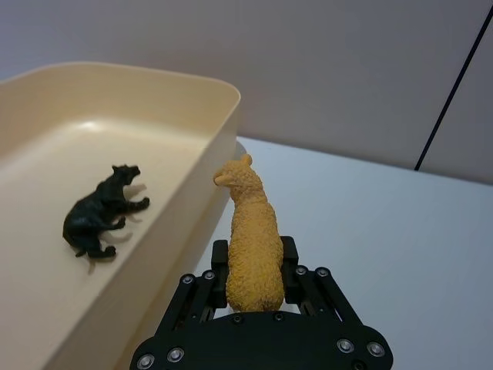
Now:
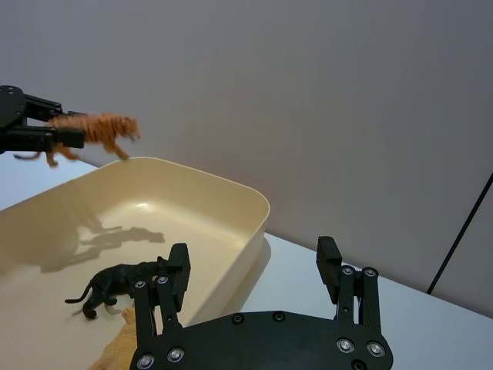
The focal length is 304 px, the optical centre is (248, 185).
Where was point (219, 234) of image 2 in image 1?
[184, 144]
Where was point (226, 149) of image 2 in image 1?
[175, 39]
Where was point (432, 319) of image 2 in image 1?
[424, 192]
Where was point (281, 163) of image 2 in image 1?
[245, 45]
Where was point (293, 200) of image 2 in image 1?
[263, 90]
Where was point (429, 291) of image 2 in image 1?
[417, 167]
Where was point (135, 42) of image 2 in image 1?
out of view
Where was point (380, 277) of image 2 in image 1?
[366, 163]
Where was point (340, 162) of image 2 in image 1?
[314, 29]
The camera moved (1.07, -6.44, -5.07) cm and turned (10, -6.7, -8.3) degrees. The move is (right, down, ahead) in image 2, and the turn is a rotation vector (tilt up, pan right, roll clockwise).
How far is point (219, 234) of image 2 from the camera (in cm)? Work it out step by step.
Match in image 1: (184, 144)
Lens distortion: small
Corrected for the turn = (184, 144) rotated by (-10, 6.7, 8.3) degrees = (223, 191)
Shift in y = 191 - 234 = -43 px
Pixels from centre = 191 - 185 = 6 px
Depth = (focal length * move down - pixels from centre * move ahead) / shift = (304 * (-6.44) - 6 * (-5.07)) / (-43) = (-1957.76 - (-30.42)) / (-43) = -1927.34 / (-43) = 44.8 cm
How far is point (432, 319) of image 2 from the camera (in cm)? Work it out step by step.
Match in image 1: (424, 192)
Lens distortion: small
Corrected for the turn = (424, 192) rotated by (-10, 6.7, 8.3) degrees = (474, 280)
Shift in x = 474 - 432 = 42 px
Pixels from centre = 474 - 248 = 226 px
Depth = (focal length * move right - pixels from centre * move ahead) / shift = (304 * 1.07 - 226 * (-5.07)) / 42 = (325.28 - (-1145.82)) / 42 = 1471.1 / 42 = 35.0 cm
